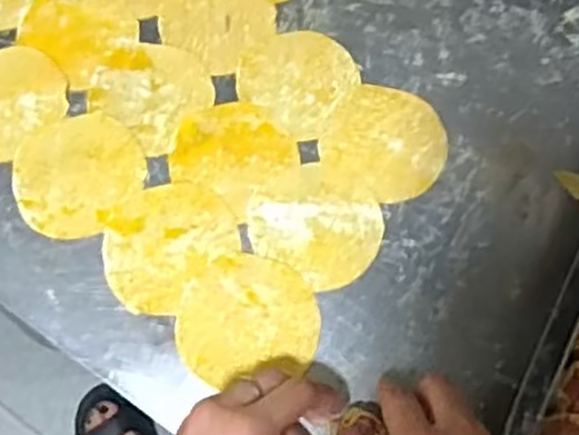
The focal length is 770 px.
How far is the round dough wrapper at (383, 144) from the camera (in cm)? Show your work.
Edge pixels: (337, 110), (439, 177)
Physical span ≈ 8.2 cm
Span in the image = √((439 − 337)² + (177 − 110)²) = 122 px
Depth = focal length × physical span / span in the image = 770 × 8.2 / 122 = 51.8 cm
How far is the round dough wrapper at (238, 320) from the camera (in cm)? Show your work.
Edge pixels: (175, 320), (321, 320)
Physical span ≈ 8.9 cm
Span in the image = 321 − 175 = 146 px
Depth = focal length × physical span / span in the image = 770 × 8.9 / 146 = 46.9 cm
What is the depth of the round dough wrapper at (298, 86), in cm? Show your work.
Edge pixels: (242, 60), (327, 125)
Physical span ≈ 7.4 cm
Span in the image = √((327 − 242)² + (125 − 60)²) = 107 px
Depth = focal length × physical span / span in the image = 770 × 7.4 / 107 = 53.3 cm
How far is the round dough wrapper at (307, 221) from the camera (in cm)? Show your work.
Edge pixels: (254, 192), (369, 266)
Physical span ≈ 8.8 cm
Span in the image = √((369 − 254)² + (266 − 192)²) = 137 px
Depth = focal length × physical span / span in the image = 770 × 8.8 / 137 = 49.5 cm
